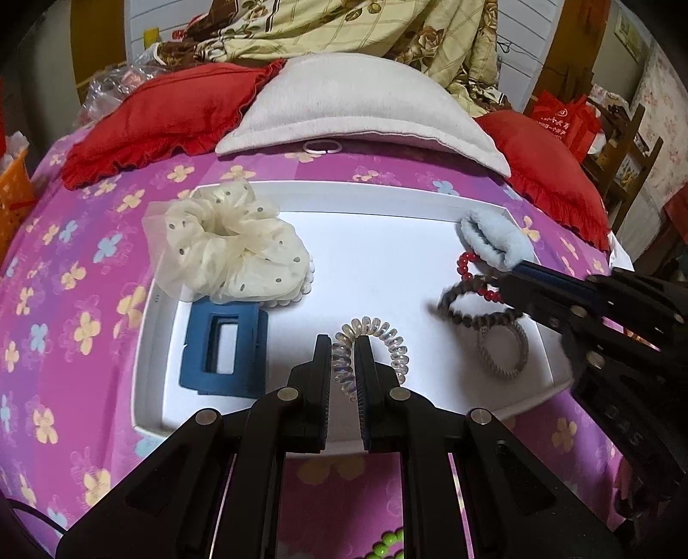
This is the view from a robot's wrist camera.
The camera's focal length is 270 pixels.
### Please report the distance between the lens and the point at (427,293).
About 213 millimetres.

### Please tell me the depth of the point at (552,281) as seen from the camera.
About 100 millimetres from the camera.

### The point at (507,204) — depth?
319 millimetres or so.

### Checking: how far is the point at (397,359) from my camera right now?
I'd say 132 millimetres.

